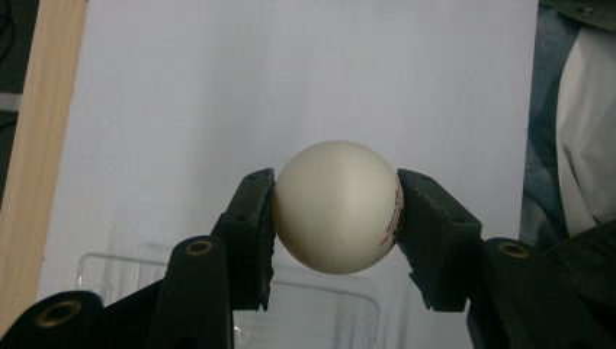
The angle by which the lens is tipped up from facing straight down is 10°.
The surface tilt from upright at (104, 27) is 90°.
